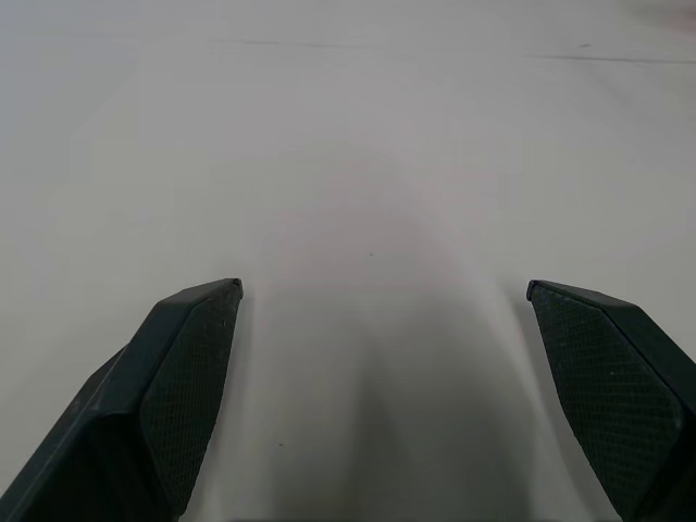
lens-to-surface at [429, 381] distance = 10.1 cm.
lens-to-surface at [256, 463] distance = 8.7 cm.
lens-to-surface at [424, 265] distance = 12.5 cm.
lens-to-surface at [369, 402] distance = 9.7 cm.
